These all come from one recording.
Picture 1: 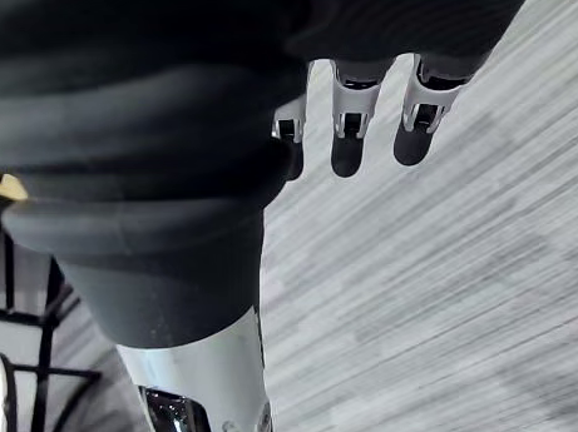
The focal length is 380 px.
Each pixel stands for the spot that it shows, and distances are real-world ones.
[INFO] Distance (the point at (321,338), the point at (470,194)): 397 millimetres.
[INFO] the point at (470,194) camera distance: 694 millimetres.
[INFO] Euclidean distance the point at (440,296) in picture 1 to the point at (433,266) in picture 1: 58 millimetres.
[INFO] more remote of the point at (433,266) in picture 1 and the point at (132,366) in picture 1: The point at (433,266) in picture 1.
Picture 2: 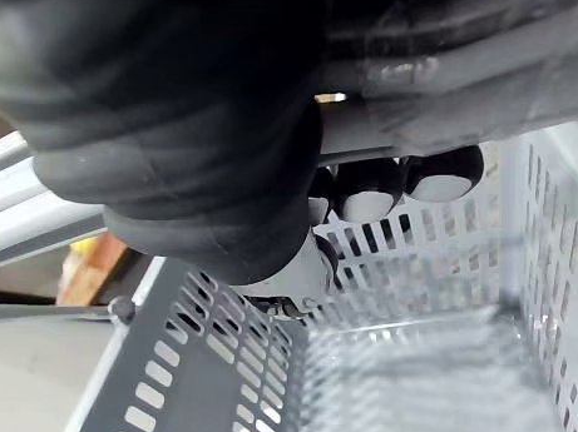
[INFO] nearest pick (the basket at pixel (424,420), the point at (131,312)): The point at (131,312).
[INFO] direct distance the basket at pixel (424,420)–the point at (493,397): 56 millimetres.
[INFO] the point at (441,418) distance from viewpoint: 289 millimetres.
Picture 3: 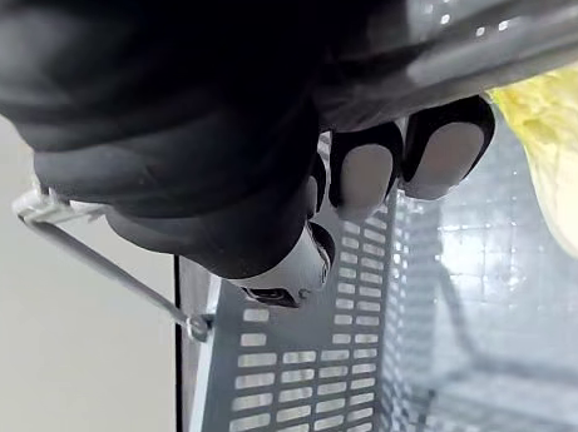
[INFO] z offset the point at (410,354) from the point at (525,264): 46 millimetres.
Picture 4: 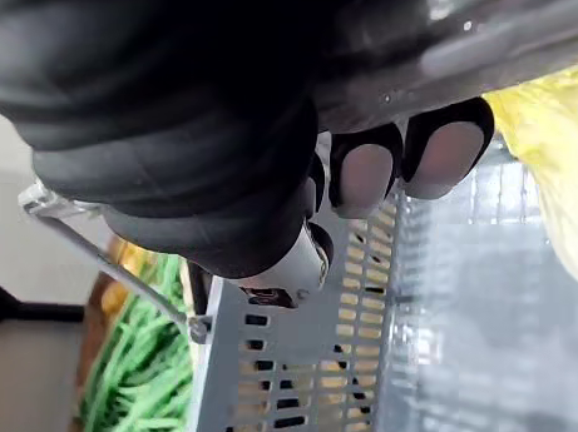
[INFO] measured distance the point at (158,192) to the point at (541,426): 298 millimetres.
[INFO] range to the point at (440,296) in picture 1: 643 millimetres.
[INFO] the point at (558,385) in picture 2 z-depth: 243 millimetres.
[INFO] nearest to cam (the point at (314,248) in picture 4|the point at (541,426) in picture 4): The point at (314,248) in picture 4.
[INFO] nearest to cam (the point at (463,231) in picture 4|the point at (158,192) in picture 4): The point at (158,192) in picture 4.
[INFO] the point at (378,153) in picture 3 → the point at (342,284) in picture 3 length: 229 millimetres.
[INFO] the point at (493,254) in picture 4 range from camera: 294 millimetres.
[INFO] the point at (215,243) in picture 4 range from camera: 78 millimetres.
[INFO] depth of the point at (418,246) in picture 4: 334 millimetres.
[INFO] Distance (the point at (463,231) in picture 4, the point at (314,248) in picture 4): 253 millimetres.
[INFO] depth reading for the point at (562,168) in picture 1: 619 millimetres.
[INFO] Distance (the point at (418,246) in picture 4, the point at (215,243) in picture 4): 288 millimetres.
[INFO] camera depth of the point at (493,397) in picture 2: 280 millimetres.
